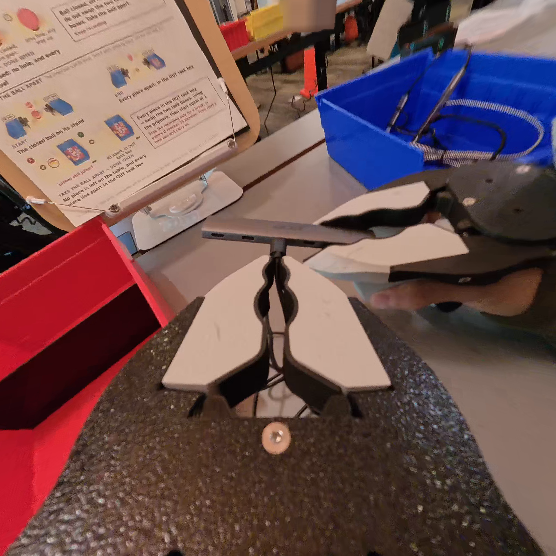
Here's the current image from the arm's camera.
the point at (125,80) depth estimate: 0.303 meters
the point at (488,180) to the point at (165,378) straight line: 0.204 meters
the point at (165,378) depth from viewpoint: 0.065 meters
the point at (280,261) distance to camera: 0.119 meters
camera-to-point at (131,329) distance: 0.272 meters
